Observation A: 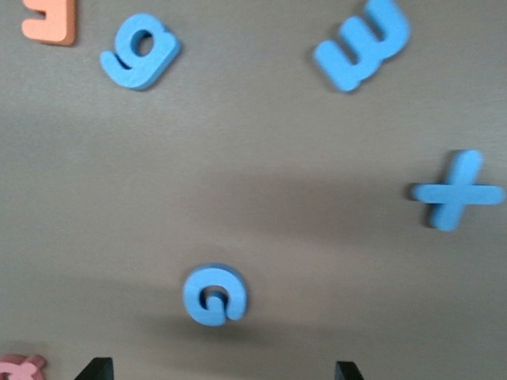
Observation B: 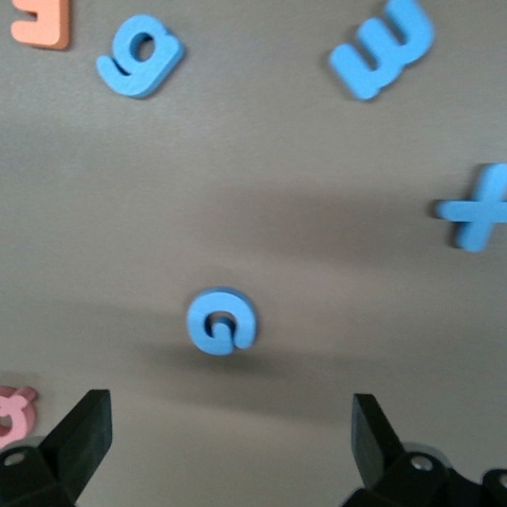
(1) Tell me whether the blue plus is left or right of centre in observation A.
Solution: right
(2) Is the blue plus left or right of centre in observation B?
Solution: right
